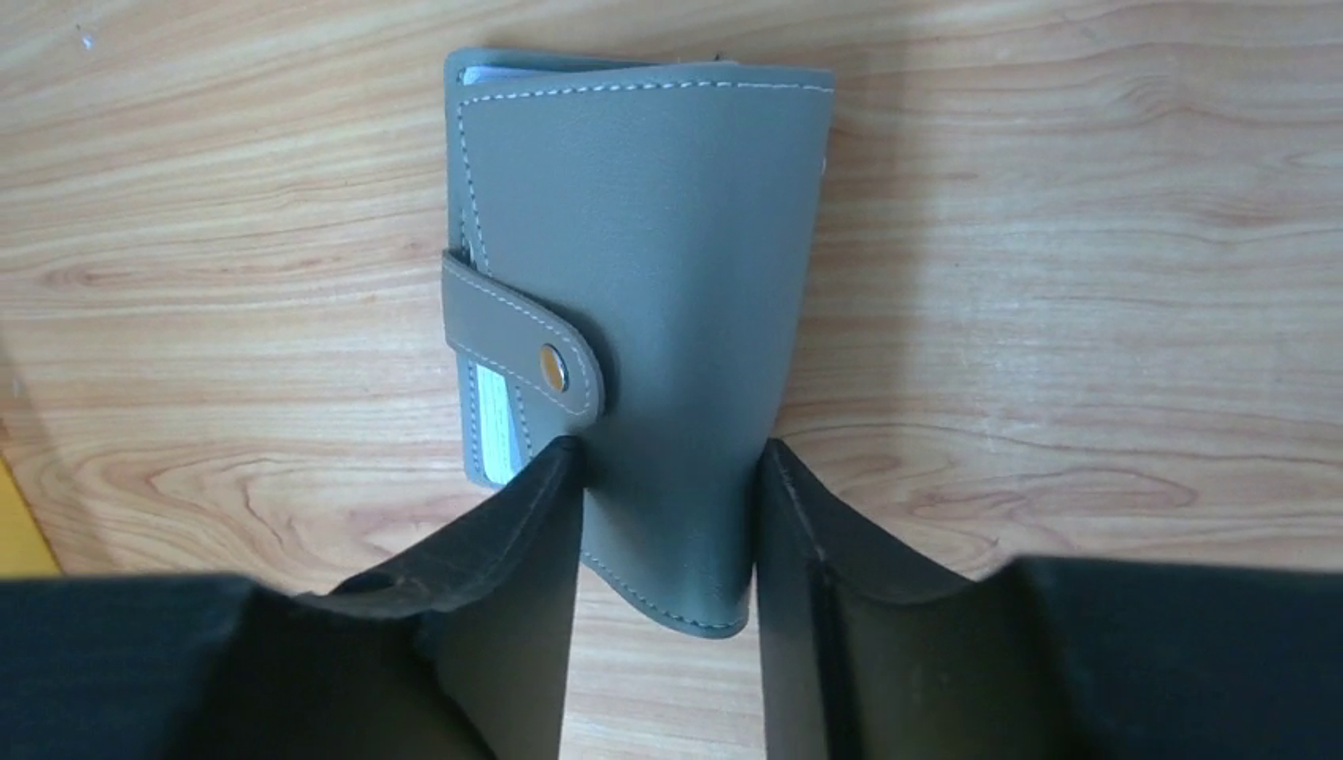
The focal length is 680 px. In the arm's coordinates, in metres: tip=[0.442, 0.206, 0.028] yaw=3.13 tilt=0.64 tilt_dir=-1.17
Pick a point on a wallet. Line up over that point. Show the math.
Wallet: pixel (635, 167)
Spot straight below the gripper: (637, 458)
Offset right in the image: about 0.007 m
Offset up in the image: about 0.061 m
Image right, in the arm's axes = (cos(yaw), sin(yaw)) = (cos(3.13), sin(3.13)) = (-1.000, 0.012)
Image up, in the arm's axes = (-sin(yaw), cos(yaw)) = (-0.012, -1.000)
Move = offset right * image right + offset up * image up = 0.007 * (-1.000, 0.012) + 0.061 * (-0.012, -1.000) = (-0.008, -0.061) m
New position = tip + move = (0.442, 0.206) + (-0.008, -0.061) = (0.434, 0.145) m
Distance to move = sqrt((-0.008)^2 + (-0.061)^2) = 0.062 m
Lined up before moving (within 0.02 m)? 0.062 >= 0.02, so no
